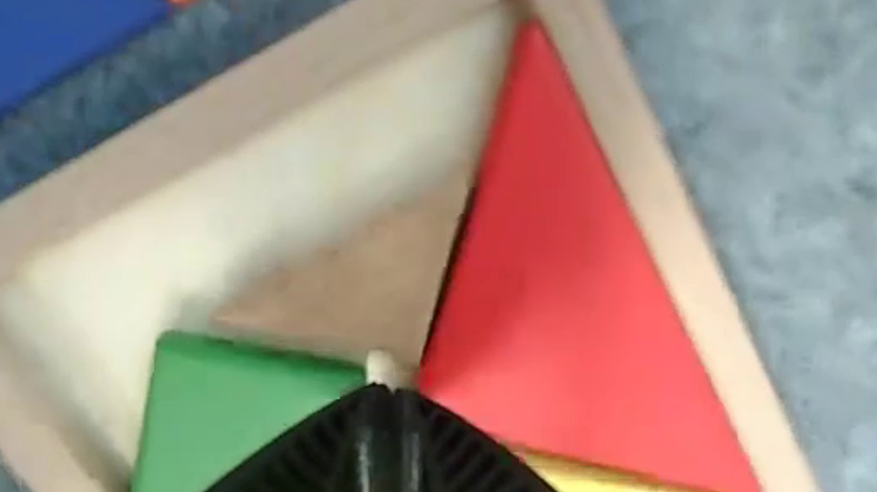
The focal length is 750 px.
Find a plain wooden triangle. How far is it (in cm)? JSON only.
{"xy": [358, 295], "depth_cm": 12.4}
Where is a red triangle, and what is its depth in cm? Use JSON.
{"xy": [561, 348], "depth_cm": 12.9}
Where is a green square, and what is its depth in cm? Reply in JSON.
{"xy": [222, 398], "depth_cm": 12.4}
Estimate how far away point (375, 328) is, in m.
0.13
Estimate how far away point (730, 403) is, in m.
0.14
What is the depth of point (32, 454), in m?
0.12
